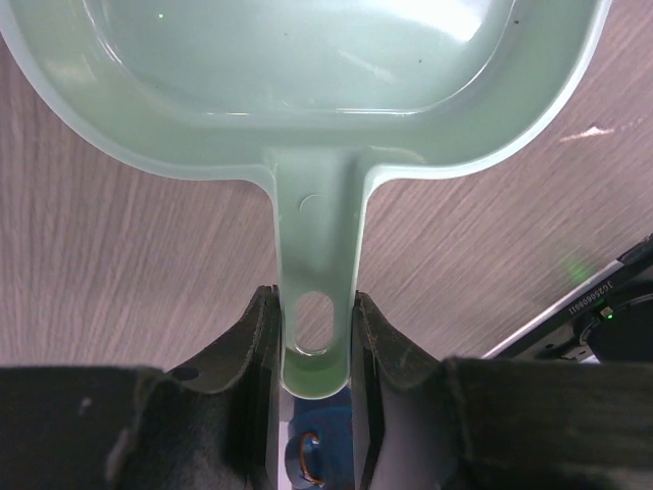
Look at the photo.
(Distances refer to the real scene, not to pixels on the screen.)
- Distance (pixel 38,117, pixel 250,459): 134mm
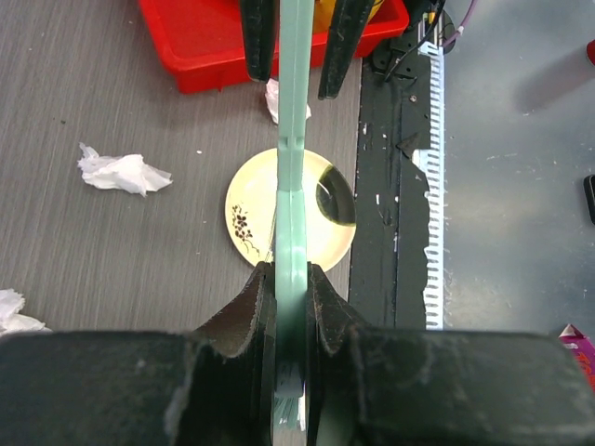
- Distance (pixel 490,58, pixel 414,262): 358mm
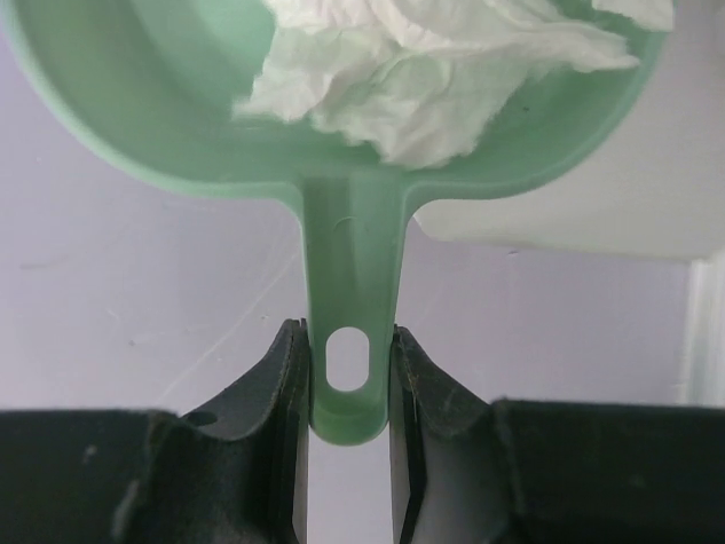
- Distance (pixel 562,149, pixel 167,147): 93mm
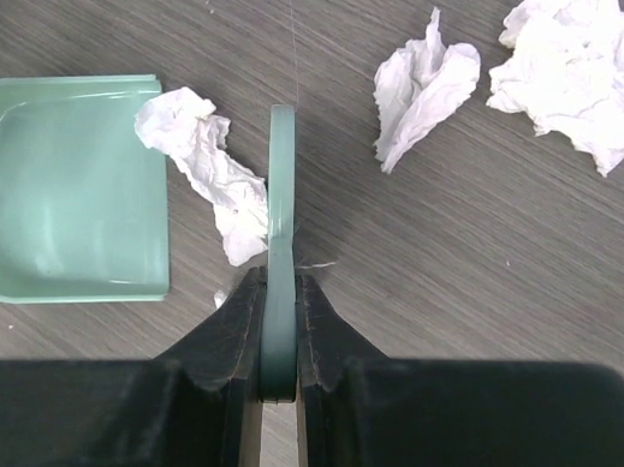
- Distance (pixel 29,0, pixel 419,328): 337mm
